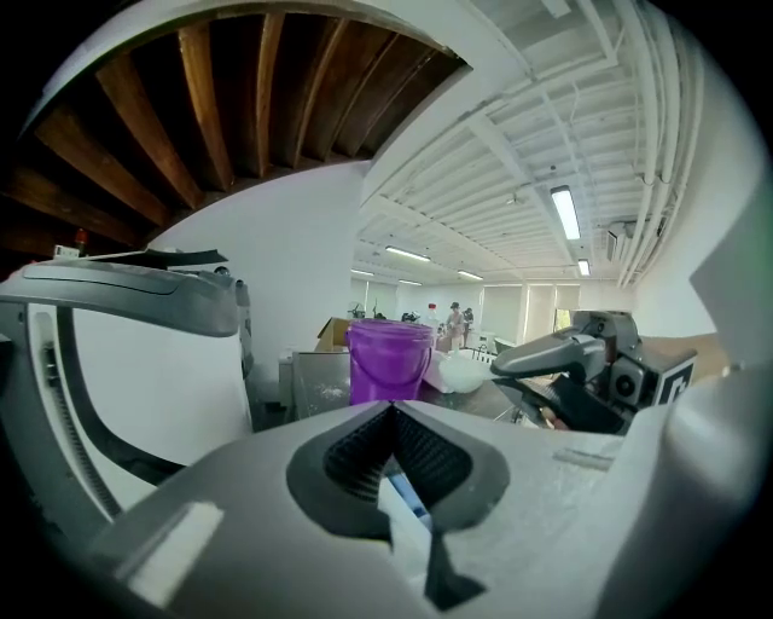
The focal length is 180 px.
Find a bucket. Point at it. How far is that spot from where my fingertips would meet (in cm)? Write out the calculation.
Where the fingertips would meet: at (400, 394), depth ≈ 11.0 cm
Bucket: at (389, 360), depth ≈ 28.1 cm
Forward = object depth - fingertip depth = 28.1 - 11.0 = 17.1 cm
Right of the fingertips ≈ -0.6 cm
Down from the fingertips ≈ 2.5 cm
Distance = √(forward² + right² + down²) = √(17.1² + (-0.6)² + 2.5²) = 17.3 cm
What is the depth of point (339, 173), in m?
1.44
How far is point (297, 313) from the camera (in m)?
1.46
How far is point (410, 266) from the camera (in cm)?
516.3
